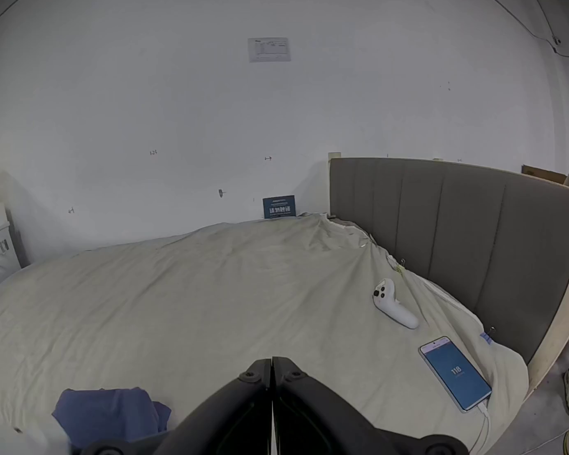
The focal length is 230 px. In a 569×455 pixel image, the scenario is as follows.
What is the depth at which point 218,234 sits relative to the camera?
105.8cm

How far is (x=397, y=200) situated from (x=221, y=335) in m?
0.582

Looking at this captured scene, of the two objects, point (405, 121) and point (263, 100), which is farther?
point (405, 121)

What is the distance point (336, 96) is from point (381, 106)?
0.302 m

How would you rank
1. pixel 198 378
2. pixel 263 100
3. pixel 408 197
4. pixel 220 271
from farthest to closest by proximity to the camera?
1. pixel 263 100
2. pixel 220 271
3. pixel 408 197
4. pixel 198 378

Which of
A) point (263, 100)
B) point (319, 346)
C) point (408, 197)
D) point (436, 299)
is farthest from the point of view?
point (263, 100)

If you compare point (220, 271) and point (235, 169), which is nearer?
point (220, 271)

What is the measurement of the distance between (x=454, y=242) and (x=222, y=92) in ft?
3.991

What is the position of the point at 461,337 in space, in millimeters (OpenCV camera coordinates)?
(336, 191, 321)

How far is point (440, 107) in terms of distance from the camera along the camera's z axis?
1.315 meters

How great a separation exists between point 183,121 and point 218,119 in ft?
0.620

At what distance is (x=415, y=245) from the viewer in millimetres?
557

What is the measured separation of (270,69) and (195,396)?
1.396 metres

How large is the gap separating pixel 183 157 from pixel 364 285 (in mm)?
1084

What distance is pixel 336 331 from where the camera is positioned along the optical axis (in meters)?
0.406

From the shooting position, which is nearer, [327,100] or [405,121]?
[327,100]

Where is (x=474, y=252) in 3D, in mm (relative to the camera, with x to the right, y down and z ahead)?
(374, 34, 361)

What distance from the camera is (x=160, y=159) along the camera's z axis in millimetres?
1120

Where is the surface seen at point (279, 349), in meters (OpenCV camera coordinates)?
(-0.007, 0.216, 0.376)

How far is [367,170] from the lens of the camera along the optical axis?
801 mm

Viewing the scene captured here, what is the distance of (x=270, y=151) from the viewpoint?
1226 millimetres

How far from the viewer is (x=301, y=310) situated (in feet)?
1.554

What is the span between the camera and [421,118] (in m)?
1.315
